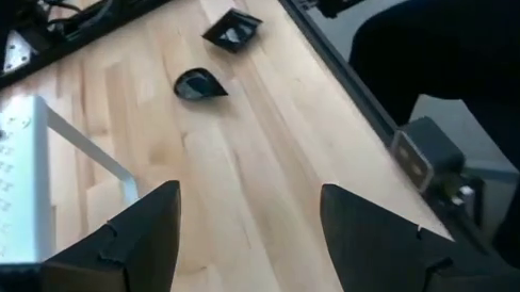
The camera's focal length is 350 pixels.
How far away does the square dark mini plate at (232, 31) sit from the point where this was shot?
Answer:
0.454 metres.
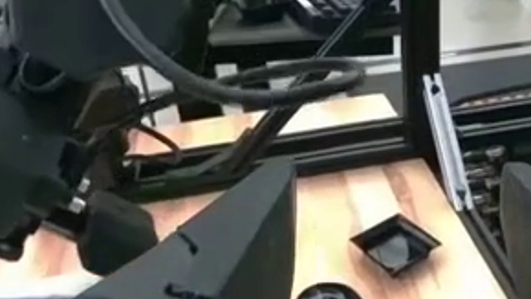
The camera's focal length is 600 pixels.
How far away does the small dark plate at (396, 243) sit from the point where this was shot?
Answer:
0.563 metres.
